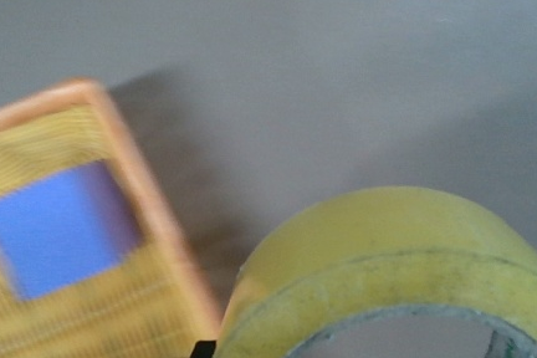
Estimate the width of the block @ x=60, y=226: is it below 4 cm? Write 1 for yes and 0 for no.

0

Would the block @ x=60, y=226 need to be nudged right or left to be horizontally centred in the image?

right

